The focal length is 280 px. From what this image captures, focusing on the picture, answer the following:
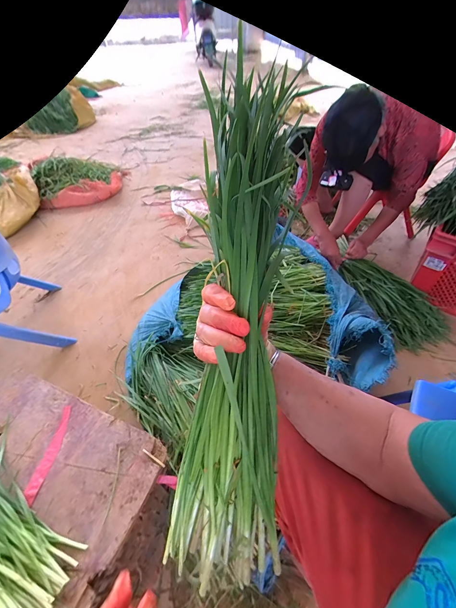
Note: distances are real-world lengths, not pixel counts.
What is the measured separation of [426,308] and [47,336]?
134.9cm

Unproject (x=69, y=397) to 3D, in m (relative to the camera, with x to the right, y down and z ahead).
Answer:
(-0.305, 0.181, 0.533)

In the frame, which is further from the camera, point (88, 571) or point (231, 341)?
point (88, 571)

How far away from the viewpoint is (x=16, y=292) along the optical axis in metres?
1.15

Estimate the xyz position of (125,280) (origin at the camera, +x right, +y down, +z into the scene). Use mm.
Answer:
(-442, -100, 1189)

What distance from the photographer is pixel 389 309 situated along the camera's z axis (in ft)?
3.24

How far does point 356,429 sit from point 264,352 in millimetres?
143

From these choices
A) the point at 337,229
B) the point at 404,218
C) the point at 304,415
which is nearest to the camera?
the point at 304,415

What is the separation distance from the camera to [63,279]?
1220 mm

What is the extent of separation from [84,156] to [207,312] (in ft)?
8.67

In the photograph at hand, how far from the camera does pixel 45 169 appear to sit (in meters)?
1.72

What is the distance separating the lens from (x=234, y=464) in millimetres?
287

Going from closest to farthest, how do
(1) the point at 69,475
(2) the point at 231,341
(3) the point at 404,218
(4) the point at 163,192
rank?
(2) the point at 231,341 → (1) the point at 69,475 → (3) the point at 404,218 → (4) the point at 163,192

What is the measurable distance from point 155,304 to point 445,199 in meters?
1.24

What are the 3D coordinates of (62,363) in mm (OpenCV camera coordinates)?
(-548, 195, 915)

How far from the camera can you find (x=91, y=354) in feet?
3.08

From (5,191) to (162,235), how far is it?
0.92 m

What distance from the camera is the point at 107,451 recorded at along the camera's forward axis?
47.0cm

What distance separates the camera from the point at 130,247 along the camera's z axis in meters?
1.38

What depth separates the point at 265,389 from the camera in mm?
309

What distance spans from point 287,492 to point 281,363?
17.6cm

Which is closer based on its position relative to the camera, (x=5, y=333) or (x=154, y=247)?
(x=5, y=333)

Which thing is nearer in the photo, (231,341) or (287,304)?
(231,341)
